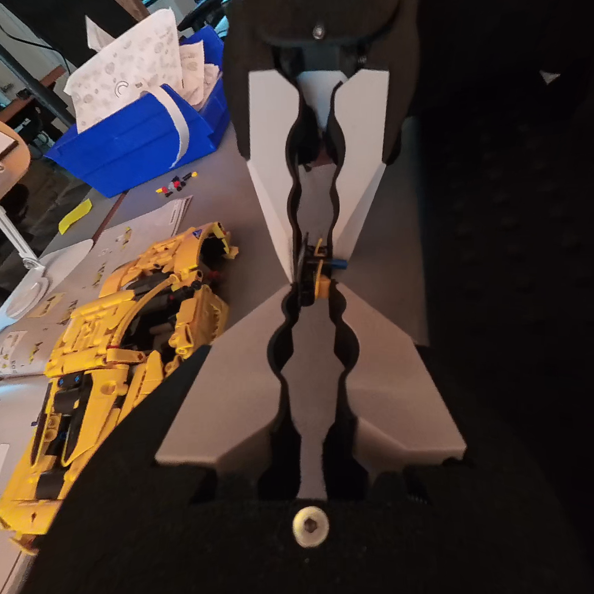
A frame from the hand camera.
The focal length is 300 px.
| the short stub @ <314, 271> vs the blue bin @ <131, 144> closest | the short stub |
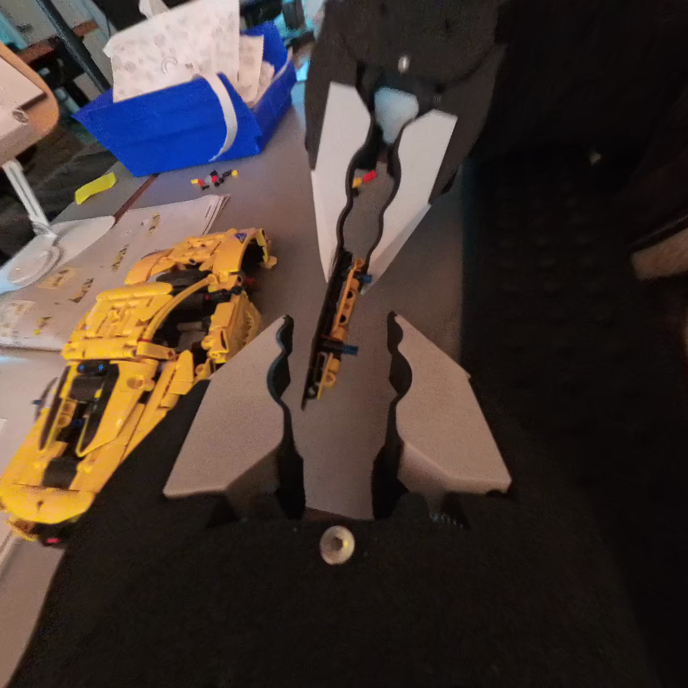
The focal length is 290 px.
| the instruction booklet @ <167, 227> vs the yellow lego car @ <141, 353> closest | the yellow lego car |
